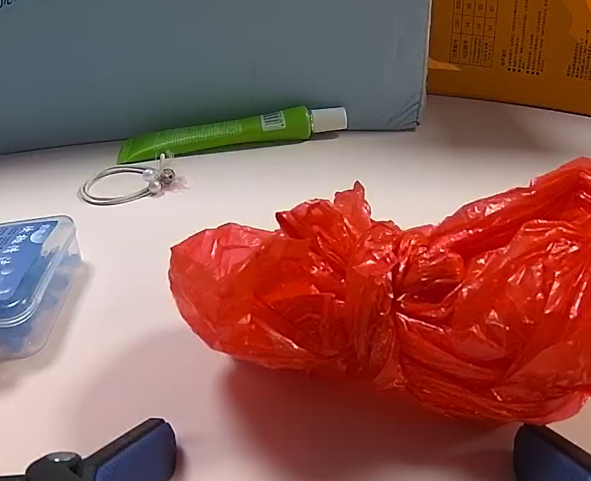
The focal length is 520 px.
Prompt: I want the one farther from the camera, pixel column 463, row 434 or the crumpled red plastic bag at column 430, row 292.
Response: pixel column 463, row 434

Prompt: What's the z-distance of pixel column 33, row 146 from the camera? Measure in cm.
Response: 36.3

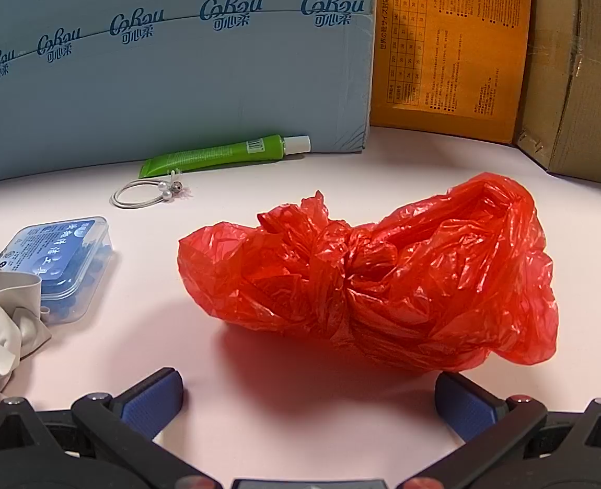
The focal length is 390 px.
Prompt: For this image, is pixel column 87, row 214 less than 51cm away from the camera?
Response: yes

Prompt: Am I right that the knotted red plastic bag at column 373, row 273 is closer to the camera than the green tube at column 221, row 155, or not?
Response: yes

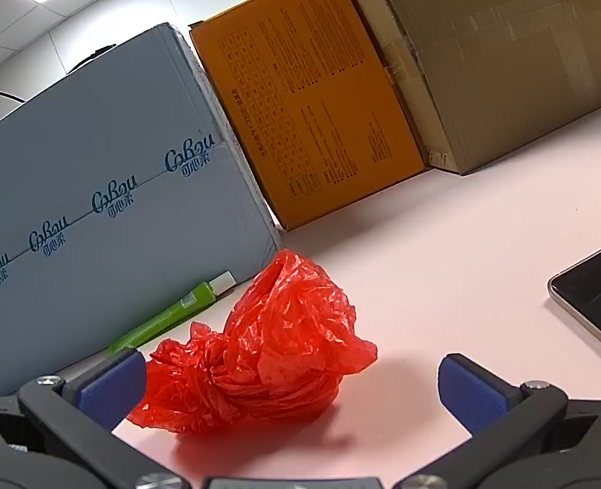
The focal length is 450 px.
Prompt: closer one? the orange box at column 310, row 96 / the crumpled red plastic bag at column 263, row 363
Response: crumpled red plastic bag

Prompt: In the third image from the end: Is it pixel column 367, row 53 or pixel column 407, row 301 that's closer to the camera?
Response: pixel column 407, row 301

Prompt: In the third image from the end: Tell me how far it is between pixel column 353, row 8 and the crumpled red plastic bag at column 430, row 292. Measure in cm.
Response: 24.9

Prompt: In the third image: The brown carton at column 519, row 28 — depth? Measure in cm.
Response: 41.0

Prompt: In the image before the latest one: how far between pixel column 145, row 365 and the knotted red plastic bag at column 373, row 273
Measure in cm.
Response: 10.1

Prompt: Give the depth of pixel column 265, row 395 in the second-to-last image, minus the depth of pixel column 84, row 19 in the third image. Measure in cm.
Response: -320.8

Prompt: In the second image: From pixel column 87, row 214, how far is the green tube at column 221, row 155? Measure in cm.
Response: 12.1

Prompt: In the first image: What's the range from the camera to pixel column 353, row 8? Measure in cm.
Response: 30.9

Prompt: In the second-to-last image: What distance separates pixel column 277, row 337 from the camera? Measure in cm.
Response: 16.3

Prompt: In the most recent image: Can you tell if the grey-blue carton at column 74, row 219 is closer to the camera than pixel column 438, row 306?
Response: no

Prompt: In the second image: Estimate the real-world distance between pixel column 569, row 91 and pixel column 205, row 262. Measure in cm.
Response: 38.2

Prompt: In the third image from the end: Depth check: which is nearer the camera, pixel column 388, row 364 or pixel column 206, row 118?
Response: pixel column 388, row 364

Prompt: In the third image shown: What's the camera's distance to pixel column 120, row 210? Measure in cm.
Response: 41.2

